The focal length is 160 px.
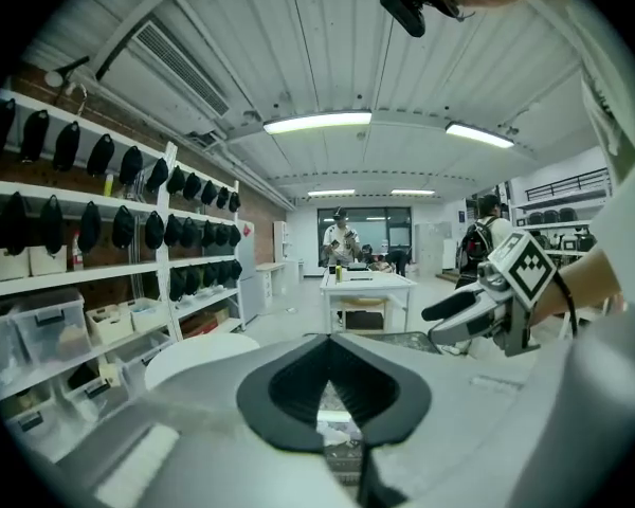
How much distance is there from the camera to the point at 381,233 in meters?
4.88

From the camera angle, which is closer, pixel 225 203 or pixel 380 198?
pixel 225 203

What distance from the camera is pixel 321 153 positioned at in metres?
2.76

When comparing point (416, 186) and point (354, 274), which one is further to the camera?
point (416, 186)

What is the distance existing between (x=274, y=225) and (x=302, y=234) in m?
1.06

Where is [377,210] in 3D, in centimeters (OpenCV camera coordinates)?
(192.3, -142.7, 486.6)

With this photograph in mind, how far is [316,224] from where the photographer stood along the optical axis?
5.13m

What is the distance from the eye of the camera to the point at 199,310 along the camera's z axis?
175.1cm

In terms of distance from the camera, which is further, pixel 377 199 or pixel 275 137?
pixel 377 199

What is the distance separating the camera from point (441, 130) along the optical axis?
4.770ft

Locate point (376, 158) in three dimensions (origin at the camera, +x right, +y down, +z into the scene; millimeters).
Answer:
(1157, -1923, 2800)

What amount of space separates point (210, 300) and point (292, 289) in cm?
276.0

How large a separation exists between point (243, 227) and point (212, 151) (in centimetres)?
117.4

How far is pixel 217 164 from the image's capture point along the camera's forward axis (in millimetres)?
2189

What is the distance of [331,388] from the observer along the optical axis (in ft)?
1.41

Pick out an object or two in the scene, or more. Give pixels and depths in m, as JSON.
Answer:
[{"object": "white desk", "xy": [366, 284], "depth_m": 1.275}]

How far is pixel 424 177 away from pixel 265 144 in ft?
12.06

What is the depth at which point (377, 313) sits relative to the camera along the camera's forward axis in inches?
58.84
